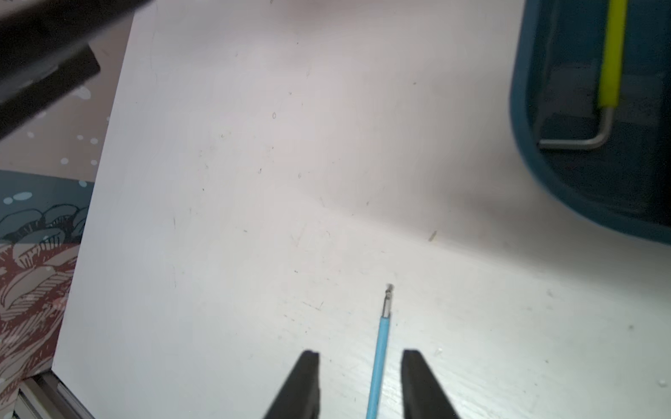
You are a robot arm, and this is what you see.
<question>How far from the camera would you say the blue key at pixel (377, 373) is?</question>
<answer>~0.191 meters</answer>
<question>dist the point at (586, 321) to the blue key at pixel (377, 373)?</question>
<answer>~0.123 meters</answer>
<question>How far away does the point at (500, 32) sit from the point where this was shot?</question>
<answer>~0.172 meters</answer>
